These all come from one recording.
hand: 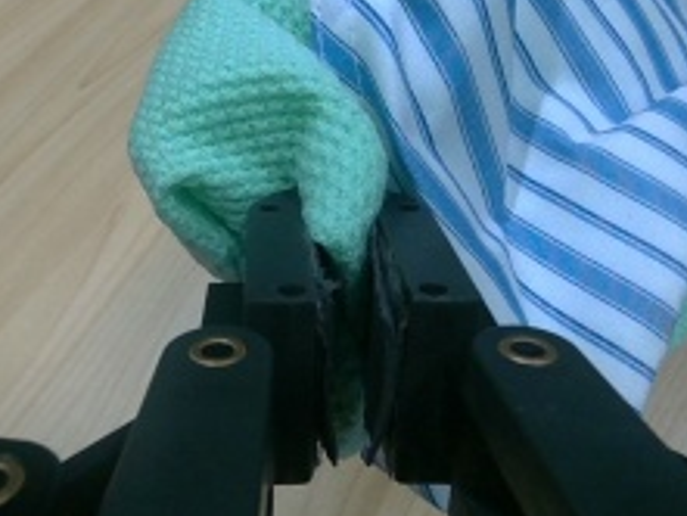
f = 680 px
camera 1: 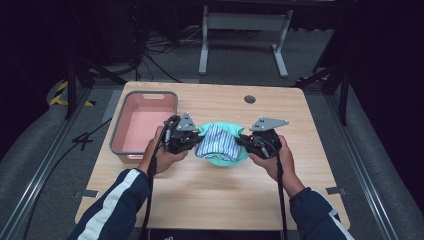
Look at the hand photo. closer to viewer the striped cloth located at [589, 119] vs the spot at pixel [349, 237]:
spot at pixel [349, 237]
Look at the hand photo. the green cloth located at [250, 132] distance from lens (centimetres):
10.0
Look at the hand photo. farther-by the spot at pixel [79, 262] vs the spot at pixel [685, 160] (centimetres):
14.0
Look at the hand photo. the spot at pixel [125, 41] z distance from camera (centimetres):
32.2
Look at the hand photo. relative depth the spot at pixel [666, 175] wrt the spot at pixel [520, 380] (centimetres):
4.9
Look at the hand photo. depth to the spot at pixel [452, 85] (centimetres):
11.0
